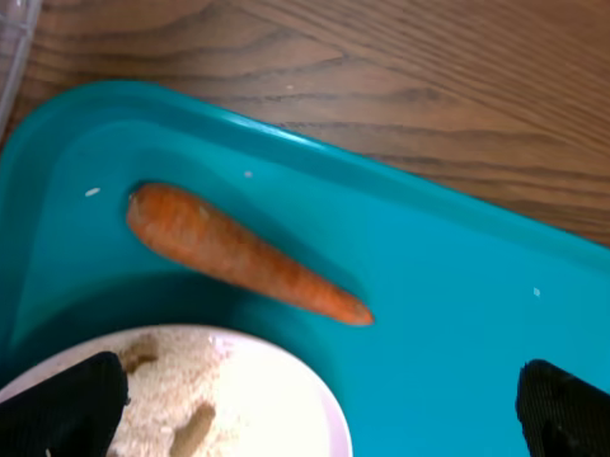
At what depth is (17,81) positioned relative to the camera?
0.164 meters

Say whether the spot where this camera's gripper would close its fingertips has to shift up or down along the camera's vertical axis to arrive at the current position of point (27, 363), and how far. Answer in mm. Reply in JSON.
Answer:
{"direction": "down", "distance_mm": 26}

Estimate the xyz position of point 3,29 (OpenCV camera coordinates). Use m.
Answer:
(-0.111, -0.073, 0.156)

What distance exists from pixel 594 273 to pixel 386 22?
20.9cm

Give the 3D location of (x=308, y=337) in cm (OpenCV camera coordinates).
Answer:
(0.2, 5.8, 22.0)

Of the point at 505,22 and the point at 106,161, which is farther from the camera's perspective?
the point at 505,22

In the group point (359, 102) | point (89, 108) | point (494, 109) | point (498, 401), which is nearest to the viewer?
point (89, 108)

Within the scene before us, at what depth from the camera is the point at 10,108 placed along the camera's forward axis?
0.166 metres

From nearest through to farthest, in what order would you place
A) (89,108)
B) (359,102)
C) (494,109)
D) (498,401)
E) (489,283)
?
1. (89,108)
2. (359,102)
3. (494,109)
4. (489,283)
5. (498,401)

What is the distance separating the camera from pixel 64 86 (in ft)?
0.559

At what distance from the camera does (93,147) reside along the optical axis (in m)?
0.174

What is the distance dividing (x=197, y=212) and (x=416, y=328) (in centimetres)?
14.3

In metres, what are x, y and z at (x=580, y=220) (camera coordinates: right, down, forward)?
(0.177, -0.005, 0.257)

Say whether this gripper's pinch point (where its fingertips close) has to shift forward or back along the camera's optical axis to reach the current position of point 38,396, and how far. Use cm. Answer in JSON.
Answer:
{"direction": "back", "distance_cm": 2.3}

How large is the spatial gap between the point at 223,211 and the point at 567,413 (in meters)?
0.154

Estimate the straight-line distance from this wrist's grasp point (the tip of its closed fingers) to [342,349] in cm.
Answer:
13.8

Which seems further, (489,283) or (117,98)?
(489,283)

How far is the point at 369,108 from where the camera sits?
20.5cm

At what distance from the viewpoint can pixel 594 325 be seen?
10.88 inches

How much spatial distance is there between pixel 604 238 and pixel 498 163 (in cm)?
10.5

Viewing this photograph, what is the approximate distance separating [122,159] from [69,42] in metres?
0.049

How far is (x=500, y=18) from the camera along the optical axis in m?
0.213

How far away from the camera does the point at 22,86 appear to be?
0.546 ft

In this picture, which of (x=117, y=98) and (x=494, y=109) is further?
(x=494, y=109)

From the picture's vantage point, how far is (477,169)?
0.750ft

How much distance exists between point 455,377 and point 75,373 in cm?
23.1

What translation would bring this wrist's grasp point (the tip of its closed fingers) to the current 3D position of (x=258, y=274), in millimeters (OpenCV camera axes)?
(-23, -14, 86)
